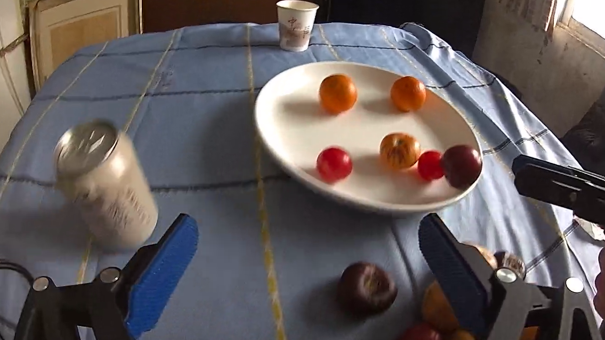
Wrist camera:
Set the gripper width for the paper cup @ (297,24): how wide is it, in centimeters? 6.1 cm
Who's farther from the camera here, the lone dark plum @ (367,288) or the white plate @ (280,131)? The white plate
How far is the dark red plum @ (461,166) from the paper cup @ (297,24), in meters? 0.360 m
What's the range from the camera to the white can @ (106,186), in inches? 5.5 in
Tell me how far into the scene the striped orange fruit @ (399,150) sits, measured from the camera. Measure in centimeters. 25.9 cm
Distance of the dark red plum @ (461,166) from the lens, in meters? 0.219 m
